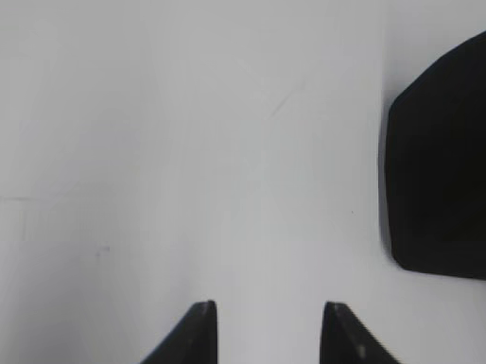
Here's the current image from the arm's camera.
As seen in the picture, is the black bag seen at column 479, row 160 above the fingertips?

yep

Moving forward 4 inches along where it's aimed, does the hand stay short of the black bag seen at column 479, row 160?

yep

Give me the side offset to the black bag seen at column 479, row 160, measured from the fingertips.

right by 4.6 inches

